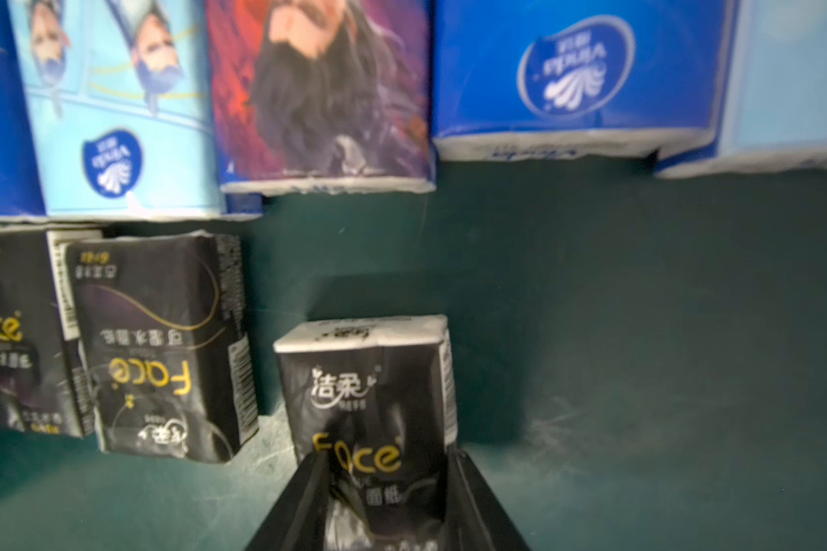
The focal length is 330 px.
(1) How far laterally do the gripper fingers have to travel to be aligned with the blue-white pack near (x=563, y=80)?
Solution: 1.4 in right
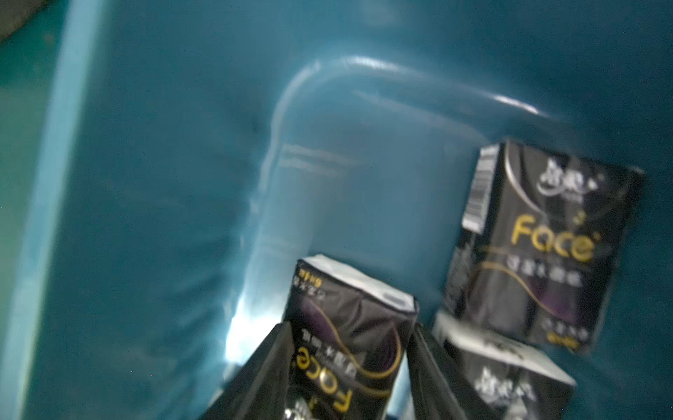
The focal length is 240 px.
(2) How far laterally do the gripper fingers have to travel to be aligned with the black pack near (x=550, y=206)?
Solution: 2.9 in right
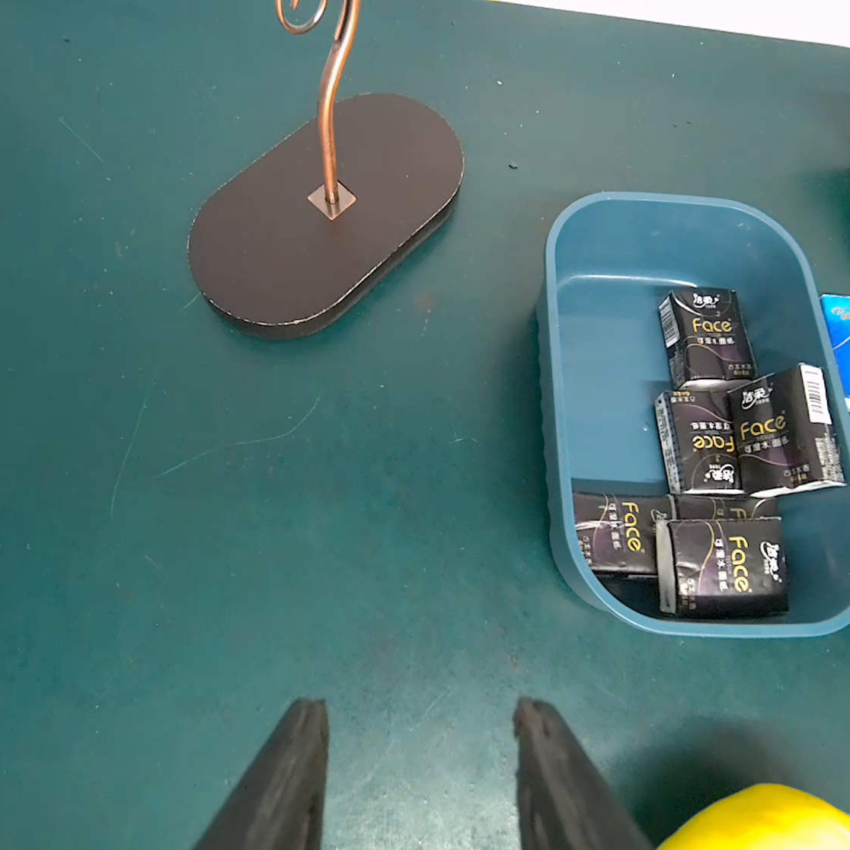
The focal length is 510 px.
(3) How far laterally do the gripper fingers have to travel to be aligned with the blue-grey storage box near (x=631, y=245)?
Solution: 5.5 in right
